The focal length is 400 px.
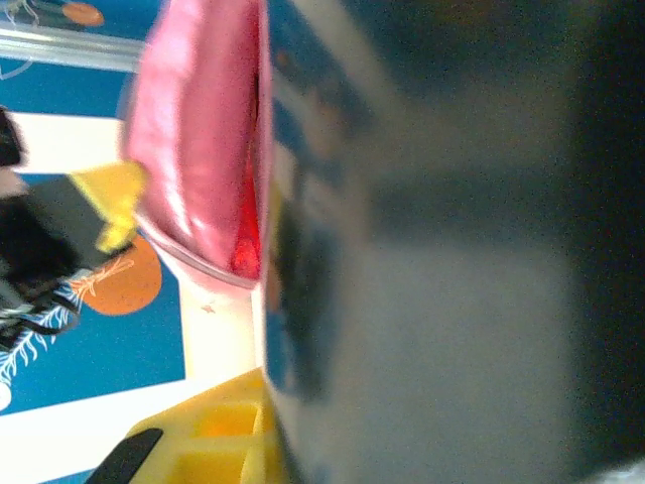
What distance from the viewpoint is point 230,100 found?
0.268 m

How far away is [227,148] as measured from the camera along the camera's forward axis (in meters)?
0.279

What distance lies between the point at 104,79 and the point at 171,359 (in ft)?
1.847

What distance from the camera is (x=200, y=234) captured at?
0.287 meters

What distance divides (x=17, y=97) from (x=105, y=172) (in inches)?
25.39

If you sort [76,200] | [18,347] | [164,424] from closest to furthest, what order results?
[164,424] → [76,200] → [18,347]

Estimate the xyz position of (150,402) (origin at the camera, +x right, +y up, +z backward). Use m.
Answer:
(-0.325, -0.313, -0.756)

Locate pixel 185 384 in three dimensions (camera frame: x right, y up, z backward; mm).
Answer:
(-266, -288, -784)

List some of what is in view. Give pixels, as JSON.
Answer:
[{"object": "book", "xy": [455, 251]}]

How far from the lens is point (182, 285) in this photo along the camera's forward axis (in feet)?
2.603

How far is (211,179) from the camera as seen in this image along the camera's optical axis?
0.278 metres

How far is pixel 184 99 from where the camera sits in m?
0.250

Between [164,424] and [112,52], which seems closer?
[164,424]

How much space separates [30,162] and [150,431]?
82.4 cm

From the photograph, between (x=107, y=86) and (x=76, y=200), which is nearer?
(x=76, y=200)

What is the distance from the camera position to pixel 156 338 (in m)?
0.767

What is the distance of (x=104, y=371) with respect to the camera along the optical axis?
2.384ft

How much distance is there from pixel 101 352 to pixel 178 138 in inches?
24.77
